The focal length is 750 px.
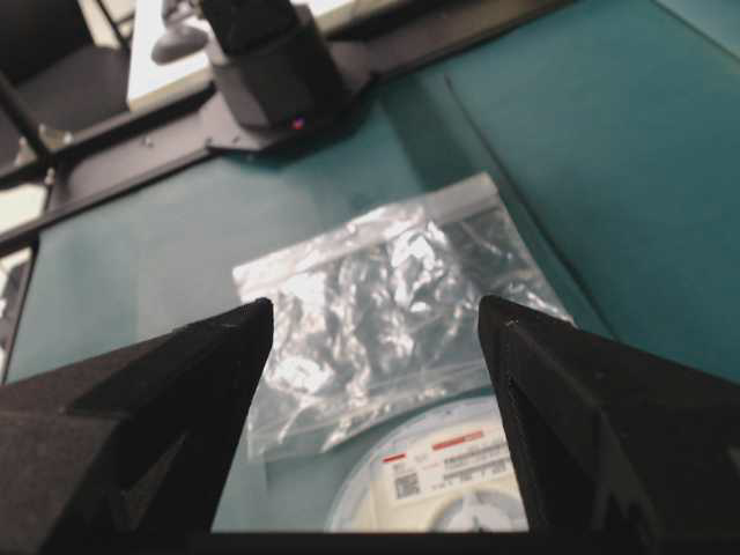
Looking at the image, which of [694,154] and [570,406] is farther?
[694,154]

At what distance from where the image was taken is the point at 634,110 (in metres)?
0.592

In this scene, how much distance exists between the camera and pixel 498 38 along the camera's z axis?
73.9cm

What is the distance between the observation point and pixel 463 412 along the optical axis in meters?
0.450

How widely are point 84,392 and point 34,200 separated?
808mm

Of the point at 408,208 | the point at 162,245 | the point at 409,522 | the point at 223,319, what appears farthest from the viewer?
the point at 162,245

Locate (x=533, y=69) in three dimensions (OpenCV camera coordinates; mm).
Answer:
(152, -197, 681)

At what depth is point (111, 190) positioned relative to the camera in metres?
0.776

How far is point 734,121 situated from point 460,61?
0.903 ft

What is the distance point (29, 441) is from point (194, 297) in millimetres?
539

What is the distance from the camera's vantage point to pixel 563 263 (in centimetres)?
50.6

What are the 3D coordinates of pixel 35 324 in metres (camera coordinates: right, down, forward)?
(-0.291, 0.032, 0.662)

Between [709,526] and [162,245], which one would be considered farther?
[162,245]

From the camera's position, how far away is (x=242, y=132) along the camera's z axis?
2.440ft

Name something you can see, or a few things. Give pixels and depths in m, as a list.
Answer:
- bag [392,300]: 0.534 m
- reel [444,485]: 0.419 m

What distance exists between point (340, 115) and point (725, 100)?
1.091ft

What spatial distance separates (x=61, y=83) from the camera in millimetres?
1630

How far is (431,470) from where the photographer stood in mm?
429
